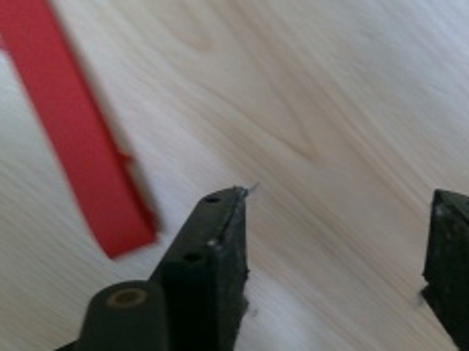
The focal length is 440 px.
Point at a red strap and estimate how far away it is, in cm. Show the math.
Location: (120, 220)
Edges: (36, 114), (87, 89)
Span in pixels = sqrt((87 - 36)^2 + (114 - 89)^2) = 57 px
True span: about 1.8 cm
Distance from the camera = focal length * true span / span in pixels = 440 * 1.8 / 57 = 13.9 cm
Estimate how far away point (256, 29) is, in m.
0.138
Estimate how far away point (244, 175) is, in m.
0.150
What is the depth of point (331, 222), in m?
0.157
